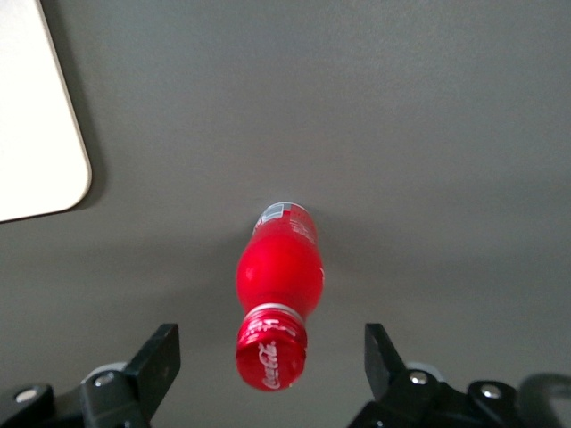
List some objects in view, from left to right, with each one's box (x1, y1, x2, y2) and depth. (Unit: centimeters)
1. white rectangular board: [0, 0, 91, 221]; 28.3 cm
2. red coca-cola bottle: [236, 202, 324, 391]; 16.6 cm

